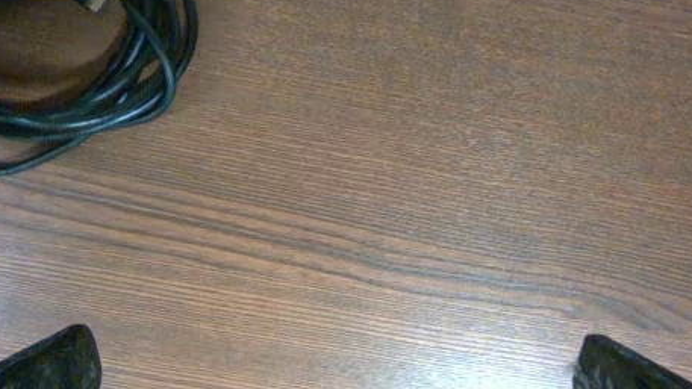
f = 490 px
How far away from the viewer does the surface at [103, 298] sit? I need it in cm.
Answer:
27.0 centimetres.
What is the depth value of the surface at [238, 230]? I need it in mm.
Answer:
272 millimetres.
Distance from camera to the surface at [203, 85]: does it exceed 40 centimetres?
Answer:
No.
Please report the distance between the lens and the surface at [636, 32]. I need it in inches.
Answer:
11.1 inches.
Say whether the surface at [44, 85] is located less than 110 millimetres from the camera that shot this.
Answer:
No.
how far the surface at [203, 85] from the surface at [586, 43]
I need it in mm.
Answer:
220 millimetres.
